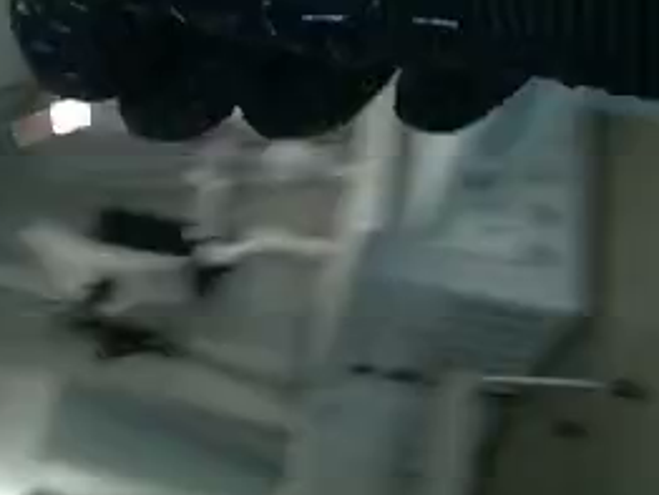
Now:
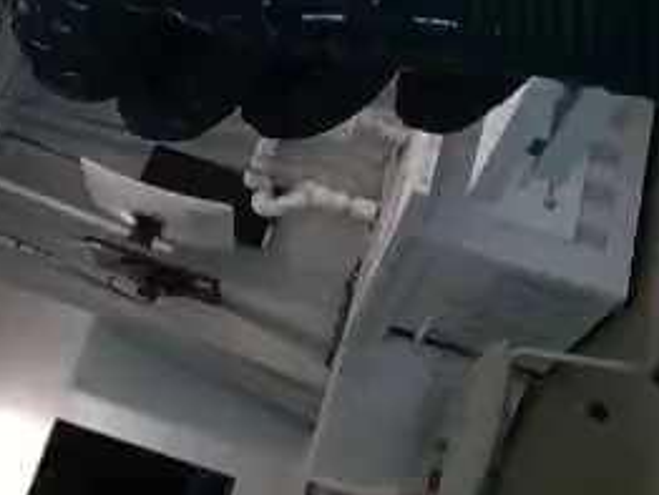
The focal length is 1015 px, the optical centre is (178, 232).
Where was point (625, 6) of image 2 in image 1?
on the gripper
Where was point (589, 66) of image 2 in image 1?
on the gripper
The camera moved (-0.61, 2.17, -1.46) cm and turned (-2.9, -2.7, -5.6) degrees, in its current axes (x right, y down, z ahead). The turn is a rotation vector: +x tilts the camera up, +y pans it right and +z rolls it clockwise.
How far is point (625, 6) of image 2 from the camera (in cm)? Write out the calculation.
Same point in image 1: it moves with the camera, so can't triangulate
Depth by eye ~ 7.6 cm
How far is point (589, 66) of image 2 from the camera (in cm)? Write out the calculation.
Same point in image 1: it moves with the camera, so can't triangulate
Depth by eye ~ 8.1 cm
